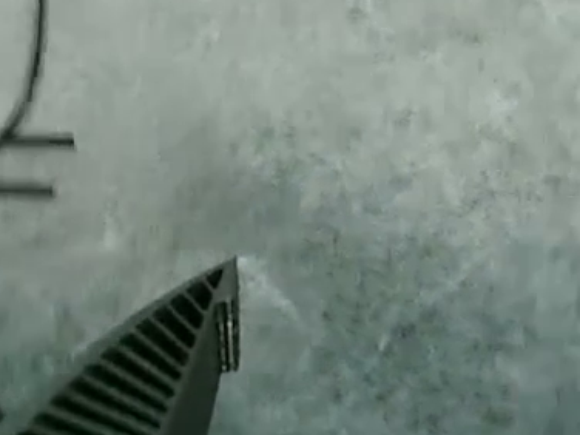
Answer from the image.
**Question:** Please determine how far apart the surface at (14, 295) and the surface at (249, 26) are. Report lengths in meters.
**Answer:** 0.14 meters

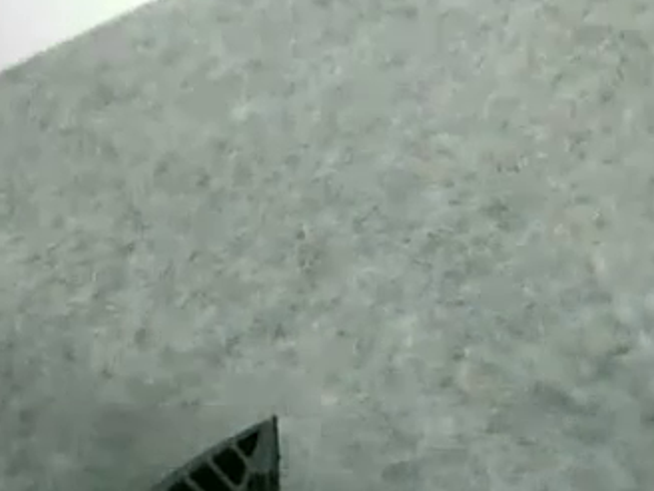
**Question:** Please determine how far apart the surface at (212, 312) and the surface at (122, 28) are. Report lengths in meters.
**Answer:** 0.18 meters

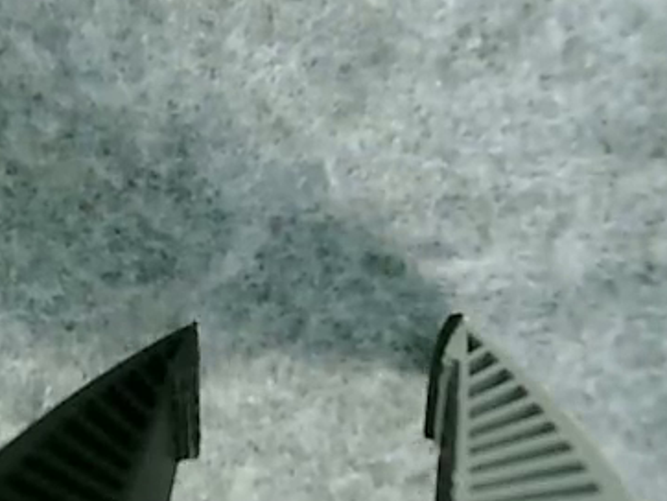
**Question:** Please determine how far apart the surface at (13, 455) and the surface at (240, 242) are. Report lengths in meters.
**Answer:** 0.04 meters

